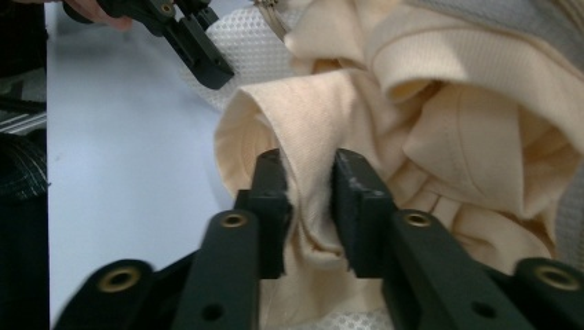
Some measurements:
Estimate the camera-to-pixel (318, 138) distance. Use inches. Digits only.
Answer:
3.7
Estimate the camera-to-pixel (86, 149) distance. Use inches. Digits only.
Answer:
8.0
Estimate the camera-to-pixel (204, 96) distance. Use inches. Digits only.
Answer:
8.0
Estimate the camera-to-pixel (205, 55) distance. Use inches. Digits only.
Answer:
6.6
